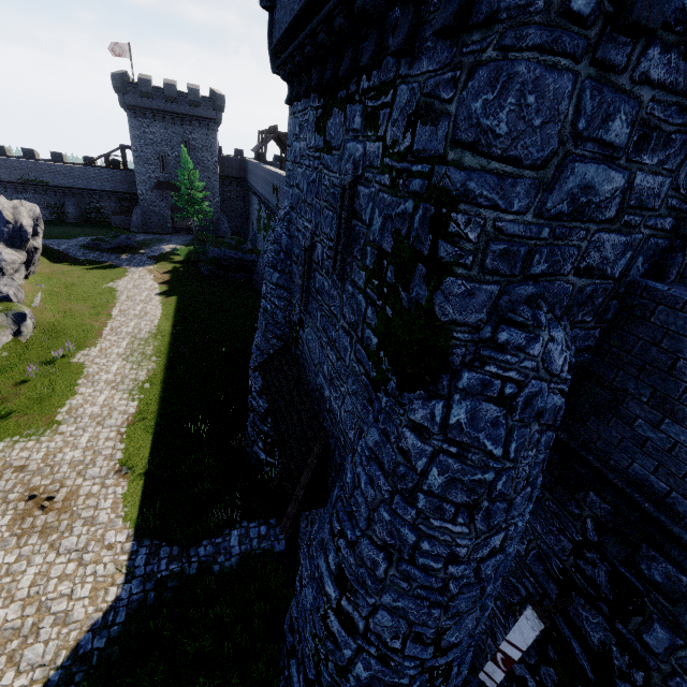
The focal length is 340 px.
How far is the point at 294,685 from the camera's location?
26.4 feet

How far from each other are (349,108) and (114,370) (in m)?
18.5

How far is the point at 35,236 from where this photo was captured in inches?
971

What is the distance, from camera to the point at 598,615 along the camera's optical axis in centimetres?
562

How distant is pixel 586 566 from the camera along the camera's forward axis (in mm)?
5762

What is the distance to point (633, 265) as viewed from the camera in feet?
14.4

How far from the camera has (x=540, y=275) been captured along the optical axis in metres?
3.93

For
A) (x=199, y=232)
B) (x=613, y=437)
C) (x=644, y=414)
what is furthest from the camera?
(x=199, y=232)

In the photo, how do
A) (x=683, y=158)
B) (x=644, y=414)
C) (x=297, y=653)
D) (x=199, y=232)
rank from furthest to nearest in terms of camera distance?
1. (x=199, y=232)
2. (x=297, y=653)
3. (x=644, y=414)
4. (x=683, y=158)

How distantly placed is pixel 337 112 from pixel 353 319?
401 cm

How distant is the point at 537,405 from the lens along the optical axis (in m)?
4.03

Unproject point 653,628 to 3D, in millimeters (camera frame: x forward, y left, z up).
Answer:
(4898, -4416, -4064)

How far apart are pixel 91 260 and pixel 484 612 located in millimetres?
39946

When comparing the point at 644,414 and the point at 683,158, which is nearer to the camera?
the point at 683,158

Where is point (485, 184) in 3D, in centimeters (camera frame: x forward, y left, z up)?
(329, -136, 153)

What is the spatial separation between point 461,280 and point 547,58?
1.94 m

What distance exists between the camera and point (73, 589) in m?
9.63

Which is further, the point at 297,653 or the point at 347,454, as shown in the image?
the point at 297,653

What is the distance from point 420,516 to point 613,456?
286cm

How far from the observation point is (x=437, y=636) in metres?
5.37

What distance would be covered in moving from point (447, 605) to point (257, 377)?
33.0 feet

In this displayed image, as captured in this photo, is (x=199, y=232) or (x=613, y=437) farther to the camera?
(x=199, y=232)

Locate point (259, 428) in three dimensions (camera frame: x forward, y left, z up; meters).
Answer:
(13.90, 3.41, -3.45)
